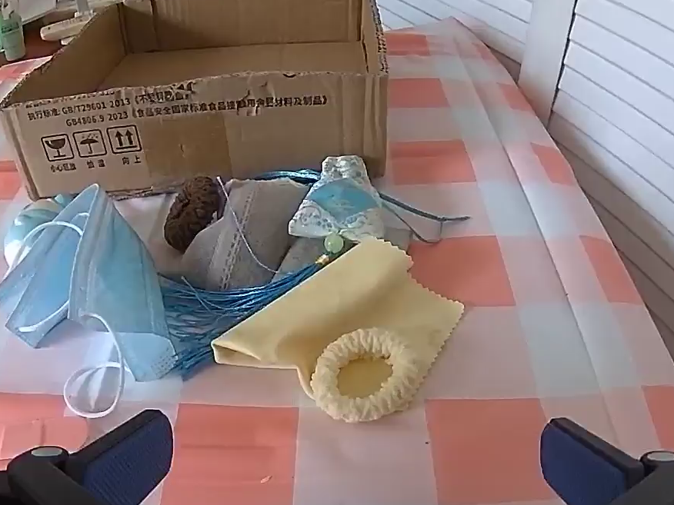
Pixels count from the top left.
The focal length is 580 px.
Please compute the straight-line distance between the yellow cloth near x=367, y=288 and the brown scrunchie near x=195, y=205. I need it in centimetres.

11.0

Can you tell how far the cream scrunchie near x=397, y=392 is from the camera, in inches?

9.5

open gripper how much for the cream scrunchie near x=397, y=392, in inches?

1.8

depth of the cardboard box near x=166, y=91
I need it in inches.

12.3

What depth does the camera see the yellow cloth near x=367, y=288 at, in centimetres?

26.9

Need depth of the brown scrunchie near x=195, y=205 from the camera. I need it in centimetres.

30.5

